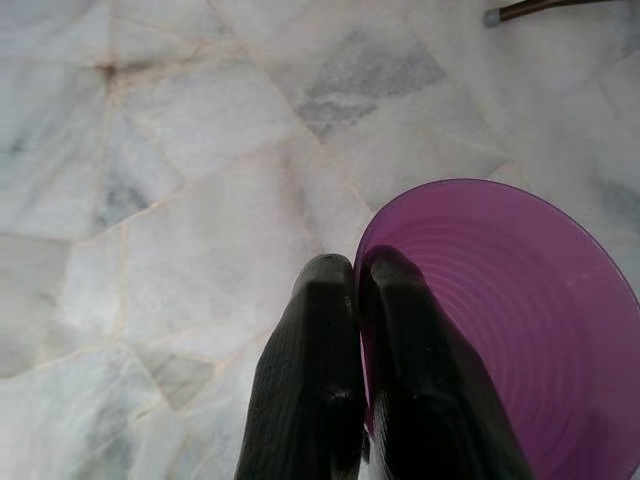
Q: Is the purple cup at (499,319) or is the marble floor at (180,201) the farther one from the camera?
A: the marble floor
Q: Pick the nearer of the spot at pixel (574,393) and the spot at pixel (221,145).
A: the spot at pixel (574,393)
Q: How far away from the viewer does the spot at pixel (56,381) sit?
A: around 673 millimetres
